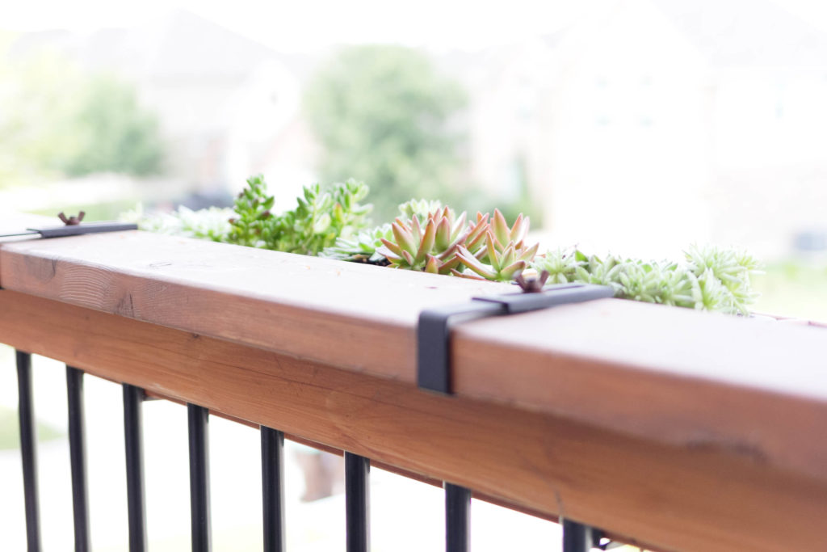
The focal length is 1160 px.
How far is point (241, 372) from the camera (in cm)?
88.0
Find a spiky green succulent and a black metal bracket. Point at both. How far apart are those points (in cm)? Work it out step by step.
Spiky green succulent: pixel (662, 277), depth ≈ 88.9 cm
Black metal bracket: pixel (483, 309), depth ≈ 70.7 cm
Difference across the image ≈ 15.0 cm
Depth difference = 88.9 − 70.7 = 18.2 cm
Total distance = √(difference across the image² + depth difference²) = √(15.0² + 18.2²) = 23.6 cm
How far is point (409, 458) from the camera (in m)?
0.790
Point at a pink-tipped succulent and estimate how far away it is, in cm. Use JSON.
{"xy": [432, 242], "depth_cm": 99.5}
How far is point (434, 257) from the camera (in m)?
0.997
